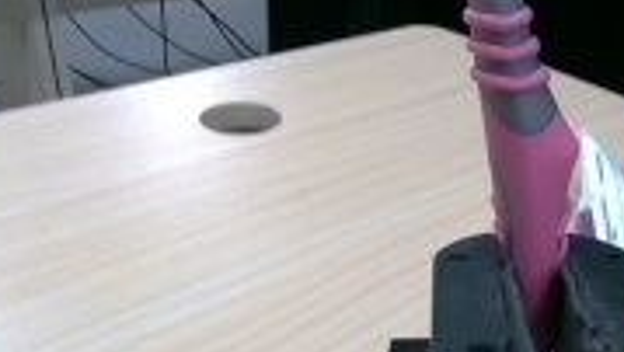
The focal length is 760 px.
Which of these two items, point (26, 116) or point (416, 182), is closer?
point (416, 182)

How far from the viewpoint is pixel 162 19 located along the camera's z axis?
1.776 metres

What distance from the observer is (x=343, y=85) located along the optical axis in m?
0.562

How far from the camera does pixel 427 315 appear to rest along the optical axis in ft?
1.049

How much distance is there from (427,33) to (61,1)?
109.8cm

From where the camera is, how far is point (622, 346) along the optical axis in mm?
73

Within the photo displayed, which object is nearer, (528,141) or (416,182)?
(528,141)

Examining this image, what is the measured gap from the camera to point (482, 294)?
0.286ft

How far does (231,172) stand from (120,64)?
4.991 feet

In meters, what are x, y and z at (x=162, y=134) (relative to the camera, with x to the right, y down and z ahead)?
(-0.084, -0.023, 0.469)

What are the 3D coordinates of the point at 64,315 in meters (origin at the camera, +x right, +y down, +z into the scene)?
(-0.095, 0.055, 0.316)

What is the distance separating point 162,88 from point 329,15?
35.39 inches

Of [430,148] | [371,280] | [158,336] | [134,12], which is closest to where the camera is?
[158,336]

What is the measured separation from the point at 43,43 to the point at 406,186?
53.47 inches

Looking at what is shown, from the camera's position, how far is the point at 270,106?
518 mm

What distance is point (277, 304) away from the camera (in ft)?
1.065

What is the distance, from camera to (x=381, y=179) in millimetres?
432

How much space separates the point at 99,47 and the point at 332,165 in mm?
1510

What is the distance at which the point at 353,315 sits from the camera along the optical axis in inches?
12.55

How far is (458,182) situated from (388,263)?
3.89 inches

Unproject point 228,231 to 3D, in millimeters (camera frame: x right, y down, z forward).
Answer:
(-38, 27, 377)

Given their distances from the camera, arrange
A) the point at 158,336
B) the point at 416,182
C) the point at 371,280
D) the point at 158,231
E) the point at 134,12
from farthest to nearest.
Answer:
the point at 134,12, the point at 416,182, the point at 158,231, the point at 371,280, the point at 158,336

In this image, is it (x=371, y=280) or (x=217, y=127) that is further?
(x=217, y=127)
